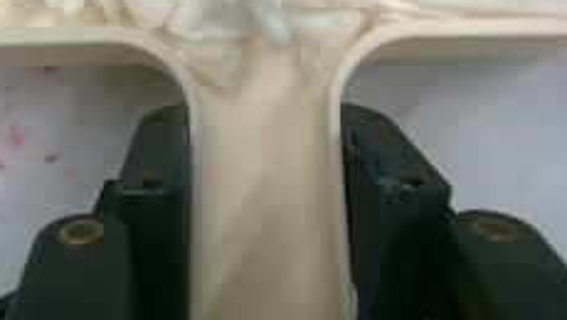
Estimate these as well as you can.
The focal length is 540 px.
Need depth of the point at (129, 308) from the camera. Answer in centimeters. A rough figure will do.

6 centimeters

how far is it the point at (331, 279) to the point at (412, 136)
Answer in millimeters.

43 millimeters

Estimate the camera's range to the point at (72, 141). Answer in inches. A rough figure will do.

5 inches

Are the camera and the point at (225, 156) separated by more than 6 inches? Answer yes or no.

no

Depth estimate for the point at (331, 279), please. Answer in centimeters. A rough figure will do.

9 centimeters

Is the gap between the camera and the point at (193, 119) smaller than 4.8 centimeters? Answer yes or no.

no

